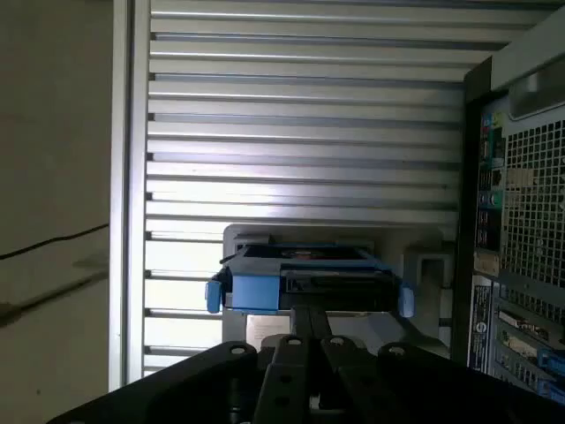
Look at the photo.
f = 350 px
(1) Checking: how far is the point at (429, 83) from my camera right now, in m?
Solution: 0.34 meters.
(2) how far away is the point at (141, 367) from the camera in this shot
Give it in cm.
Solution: 36 centimeters.
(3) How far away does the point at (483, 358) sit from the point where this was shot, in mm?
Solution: 330 millimeters.
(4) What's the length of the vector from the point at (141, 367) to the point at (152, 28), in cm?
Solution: 34 centimeters.
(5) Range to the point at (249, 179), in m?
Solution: 0.35 meters.
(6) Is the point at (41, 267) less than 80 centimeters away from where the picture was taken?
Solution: No.
